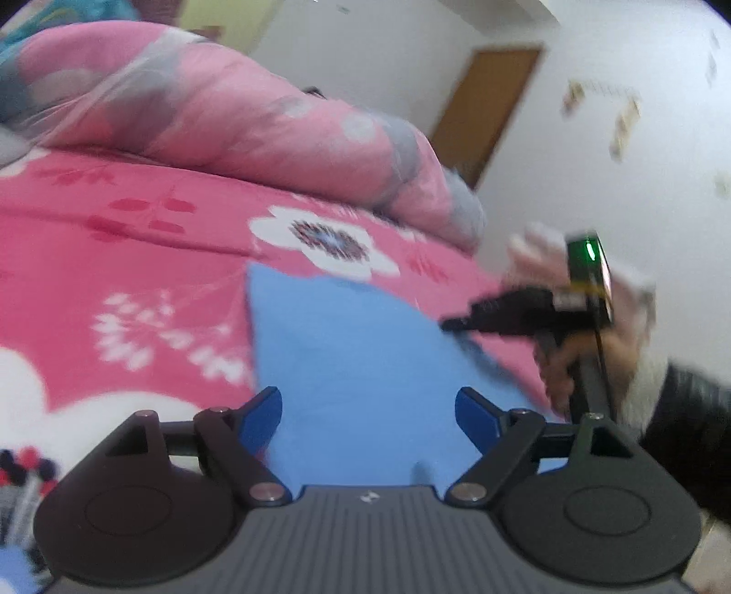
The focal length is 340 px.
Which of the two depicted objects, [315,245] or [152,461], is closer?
[152,461]

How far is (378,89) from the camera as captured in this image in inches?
91.09

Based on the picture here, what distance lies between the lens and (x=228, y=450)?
0.240 ft

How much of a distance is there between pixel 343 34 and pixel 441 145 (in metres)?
1.209

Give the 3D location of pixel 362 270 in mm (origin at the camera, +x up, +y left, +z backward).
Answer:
(53, 8, -463)

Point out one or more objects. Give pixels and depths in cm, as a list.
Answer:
- blue garment (356, 356): 23.3 cm
- pink flowered bedspread (137, 237): 26.3 cm
- brown door (489, 110): 201.6 cm

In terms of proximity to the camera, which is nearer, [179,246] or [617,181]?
[179,246]

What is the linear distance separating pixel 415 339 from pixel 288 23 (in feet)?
8.828

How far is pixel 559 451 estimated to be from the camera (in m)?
0.082

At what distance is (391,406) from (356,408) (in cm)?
2.5

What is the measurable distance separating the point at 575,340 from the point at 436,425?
169 mm

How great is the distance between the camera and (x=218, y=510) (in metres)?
0.052

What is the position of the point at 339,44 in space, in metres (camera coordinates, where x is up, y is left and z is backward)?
(2.028, 0.222, -2.014)

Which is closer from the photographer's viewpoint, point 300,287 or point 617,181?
point 300,287

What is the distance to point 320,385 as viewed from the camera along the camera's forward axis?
0.190 m

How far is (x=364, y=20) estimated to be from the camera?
6.370ft

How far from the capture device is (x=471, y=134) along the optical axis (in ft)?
7.030

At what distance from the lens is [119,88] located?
0.350 metres
